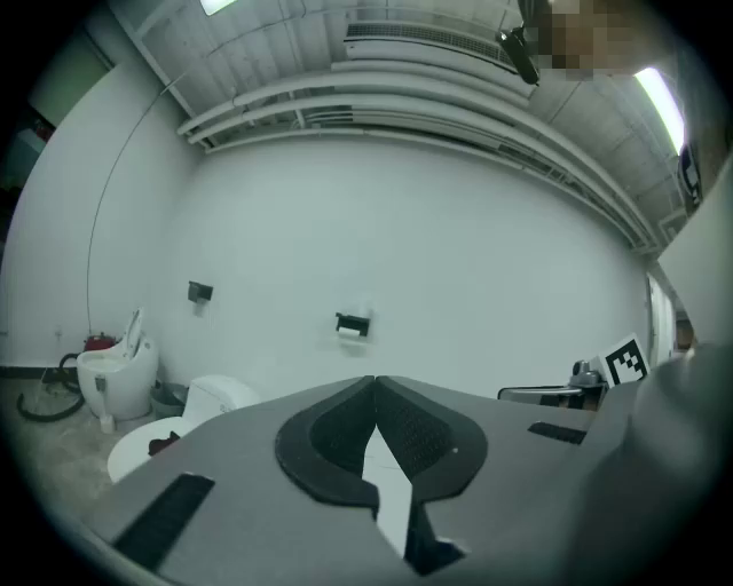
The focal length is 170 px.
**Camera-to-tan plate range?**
no tan plate in this image

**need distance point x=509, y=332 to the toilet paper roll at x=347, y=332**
998mm

